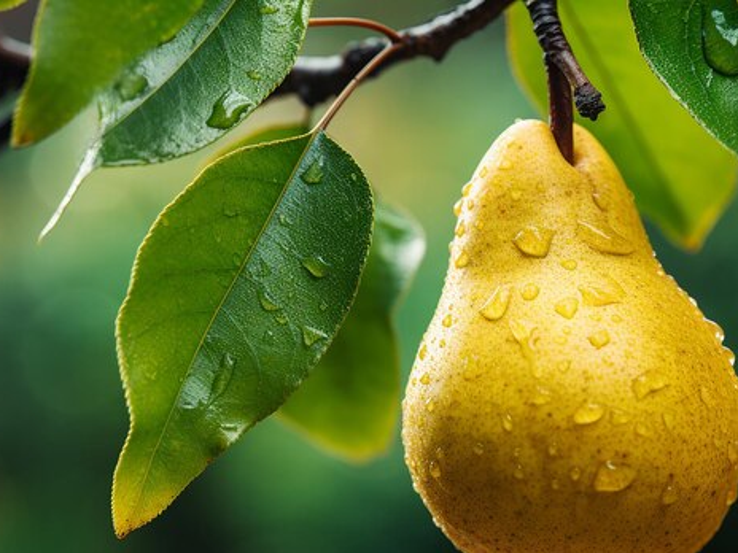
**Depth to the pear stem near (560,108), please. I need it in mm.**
350 mm.

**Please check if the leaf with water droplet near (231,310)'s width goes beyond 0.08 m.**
No.

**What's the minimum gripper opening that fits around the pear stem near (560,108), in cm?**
0.5 cm.

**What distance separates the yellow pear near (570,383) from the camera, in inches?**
12.0 in.

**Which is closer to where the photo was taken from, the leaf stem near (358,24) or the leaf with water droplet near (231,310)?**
The leaf with water droplet.

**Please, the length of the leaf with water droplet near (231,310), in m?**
0.084 m.

